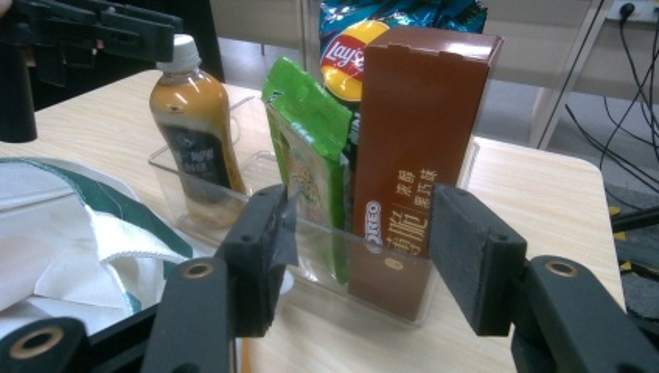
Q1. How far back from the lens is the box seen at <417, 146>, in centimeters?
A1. 16

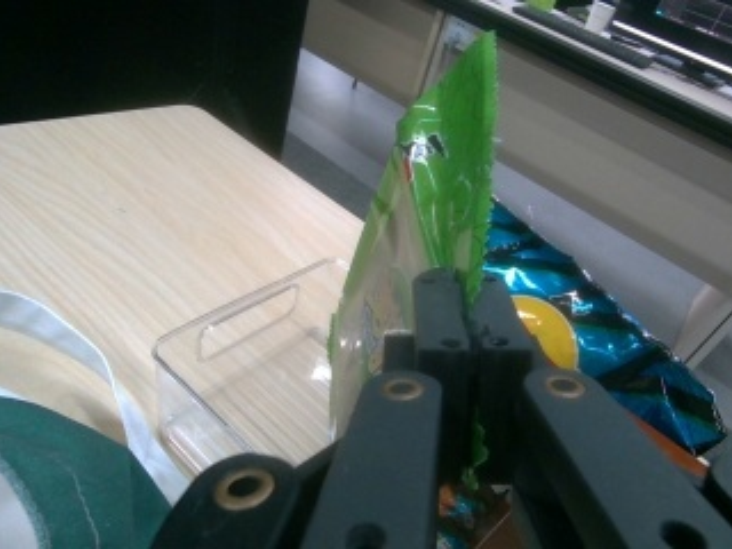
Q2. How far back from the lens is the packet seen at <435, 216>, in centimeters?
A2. 13

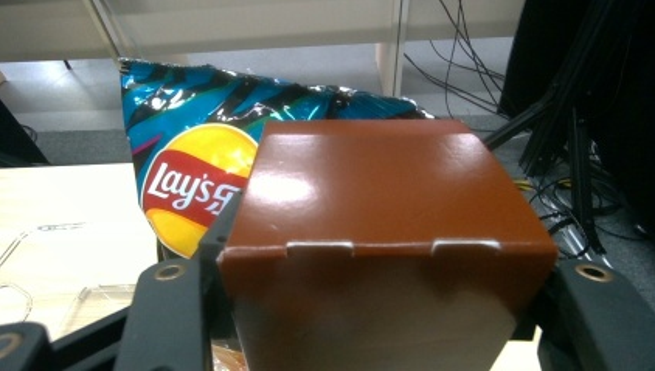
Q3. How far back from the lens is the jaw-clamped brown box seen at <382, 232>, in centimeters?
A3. 6

